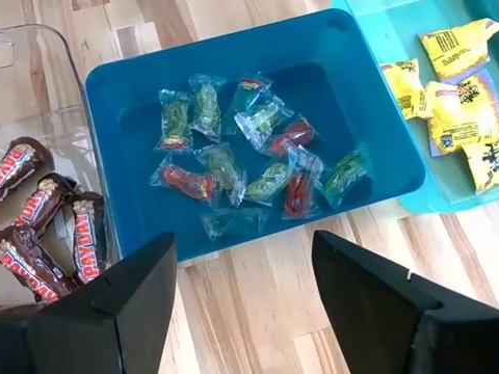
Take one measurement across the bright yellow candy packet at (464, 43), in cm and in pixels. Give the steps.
Physical size ≈ 5.2 cm
Edges: (460, 26), (472, 72)
Size in the image = √((472 - 460)² + (72 - 26)²) = 48 px
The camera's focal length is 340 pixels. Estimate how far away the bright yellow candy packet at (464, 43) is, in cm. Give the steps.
Depth = focal length × physical size / size in the image = 340 × 5.2 / 48 = 36.8 cm
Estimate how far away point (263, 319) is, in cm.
30.8
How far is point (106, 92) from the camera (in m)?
0.322
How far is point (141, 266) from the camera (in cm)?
7.9
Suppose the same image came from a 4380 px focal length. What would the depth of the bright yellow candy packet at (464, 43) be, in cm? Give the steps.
Depth = focal length × physical size / size in the image = 4380 × 5.2 / 48 = 474.5 cm
